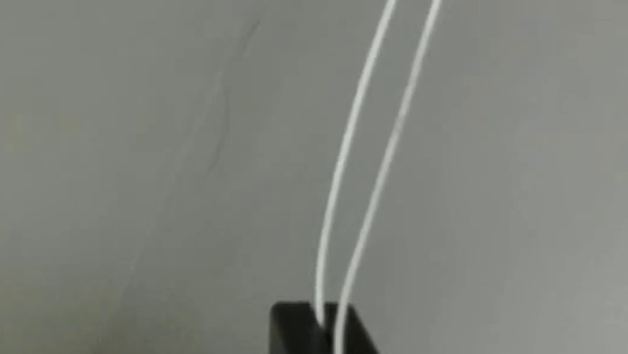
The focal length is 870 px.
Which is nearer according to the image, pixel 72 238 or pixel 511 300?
pixel 72 238

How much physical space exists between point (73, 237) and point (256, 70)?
0.490 ft

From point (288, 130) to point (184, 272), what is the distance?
3.67 inches

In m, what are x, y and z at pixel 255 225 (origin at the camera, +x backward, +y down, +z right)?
(-0.452, 0.025, -0.031)

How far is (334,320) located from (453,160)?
0.31 m

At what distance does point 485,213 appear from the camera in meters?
0.45

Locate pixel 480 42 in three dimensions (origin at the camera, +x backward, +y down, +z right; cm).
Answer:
(-47.9, -6.8, 8.3)

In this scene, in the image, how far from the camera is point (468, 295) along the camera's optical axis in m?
0.44

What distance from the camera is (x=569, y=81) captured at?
18.45 inches

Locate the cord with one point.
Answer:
[385,19]

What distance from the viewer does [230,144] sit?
1.531 feet

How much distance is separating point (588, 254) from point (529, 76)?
0.09m

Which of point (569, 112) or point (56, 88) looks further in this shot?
point (569, 112)

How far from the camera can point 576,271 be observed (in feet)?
1.44

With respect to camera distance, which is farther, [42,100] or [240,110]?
[240,110]

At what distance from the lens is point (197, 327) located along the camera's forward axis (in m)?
0.43

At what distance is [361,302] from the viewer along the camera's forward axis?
17.30 inches

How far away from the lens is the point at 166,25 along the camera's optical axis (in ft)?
1.34
